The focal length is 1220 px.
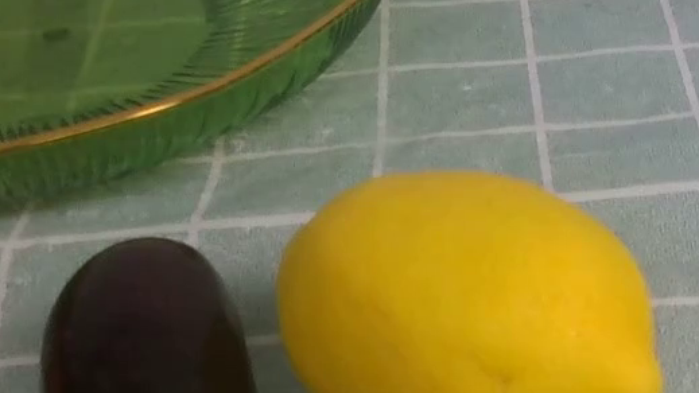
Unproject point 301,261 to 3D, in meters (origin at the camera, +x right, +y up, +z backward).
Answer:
(-0.010, -0.014, -0.265)

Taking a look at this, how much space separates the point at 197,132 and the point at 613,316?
16.2 cm

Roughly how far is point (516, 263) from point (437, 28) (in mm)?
198

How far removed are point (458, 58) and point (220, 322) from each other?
17.3 cm

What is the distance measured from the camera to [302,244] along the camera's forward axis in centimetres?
27.0

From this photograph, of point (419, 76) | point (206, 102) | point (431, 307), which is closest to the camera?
point (431, 307)

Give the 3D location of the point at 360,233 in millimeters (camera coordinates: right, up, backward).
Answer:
(2, -8, -254)

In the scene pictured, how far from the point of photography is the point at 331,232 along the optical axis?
0.26 m

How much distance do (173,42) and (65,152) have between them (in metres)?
0.10

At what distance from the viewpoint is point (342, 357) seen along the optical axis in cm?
24.8

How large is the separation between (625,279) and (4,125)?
0.23m

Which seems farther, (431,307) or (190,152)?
(190,152)

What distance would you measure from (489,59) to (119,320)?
0.19m

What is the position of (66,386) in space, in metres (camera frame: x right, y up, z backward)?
(-0.052, -0.036, -0.240)

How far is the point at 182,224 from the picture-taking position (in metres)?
0.36

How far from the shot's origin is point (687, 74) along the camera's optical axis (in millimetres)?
378

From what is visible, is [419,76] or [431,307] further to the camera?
[419,76]

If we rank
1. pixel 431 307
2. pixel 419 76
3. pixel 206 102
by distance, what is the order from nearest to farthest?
1. pixel 431 307
2. pixel 206 102
3. pixel 419 76

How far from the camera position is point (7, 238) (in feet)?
1.20

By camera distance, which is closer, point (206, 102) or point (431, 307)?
point (431, 307)

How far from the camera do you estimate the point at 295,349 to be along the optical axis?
266 millimetres

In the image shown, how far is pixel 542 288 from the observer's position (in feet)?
0.77

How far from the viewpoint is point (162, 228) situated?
36.0cm
